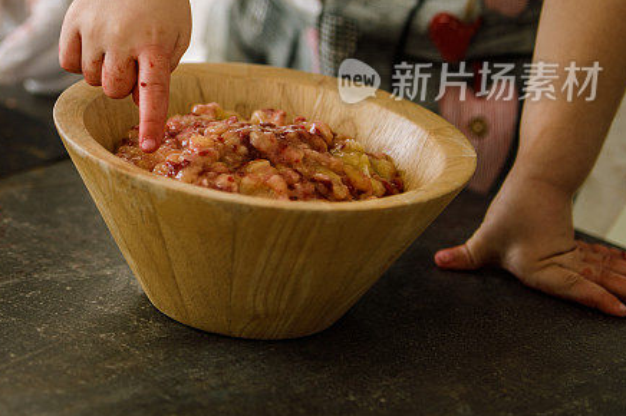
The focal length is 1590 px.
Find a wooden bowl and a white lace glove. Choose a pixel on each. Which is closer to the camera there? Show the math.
Wooden bowl: pixel (256, 233), depth ~ 69.6 cm
White lace glove: pixel (16, 6), depth ~ 116.7 cm
Compare the depths: 69.6 < 116.7
Answer: wooden bowl
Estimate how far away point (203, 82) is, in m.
0.822
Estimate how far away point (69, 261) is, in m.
0.800
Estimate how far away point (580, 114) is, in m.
0.839
